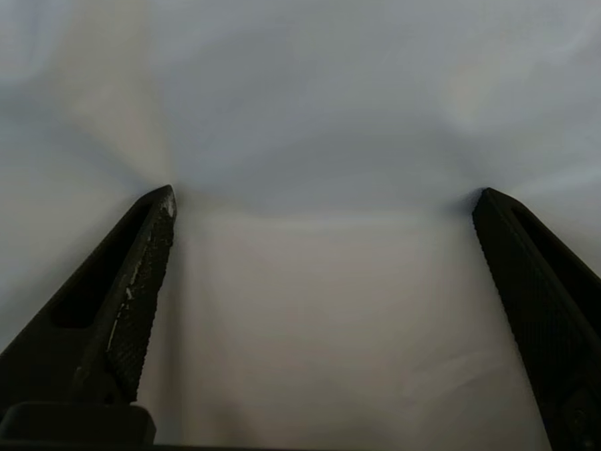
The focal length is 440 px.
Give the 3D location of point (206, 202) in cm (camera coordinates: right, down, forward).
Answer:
(-3.2, -0.8, 14.7)

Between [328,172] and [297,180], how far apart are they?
0.037 feet

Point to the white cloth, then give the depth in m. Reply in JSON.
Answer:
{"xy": [319, 113], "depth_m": 0.147}

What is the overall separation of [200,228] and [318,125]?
53 mm

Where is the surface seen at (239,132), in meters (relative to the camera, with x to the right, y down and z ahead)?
(-0.021, -0.031, 0.145)

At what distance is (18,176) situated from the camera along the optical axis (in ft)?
0.49

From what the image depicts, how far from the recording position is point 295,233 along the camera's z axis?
5.76 inches

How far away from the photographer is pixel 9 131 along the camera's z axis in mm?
157

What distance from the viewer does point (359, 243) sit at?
0.15 m

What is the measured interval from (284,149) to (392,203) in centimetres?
4.2

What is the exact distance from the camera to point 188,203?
148 millimetres

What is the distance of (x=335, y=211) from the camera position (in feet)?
0.49

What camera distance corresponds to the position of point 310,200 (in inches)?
5.90

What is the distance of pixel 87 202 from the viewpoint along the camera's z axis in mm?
149

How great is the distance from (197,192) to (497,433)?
0.12 meters
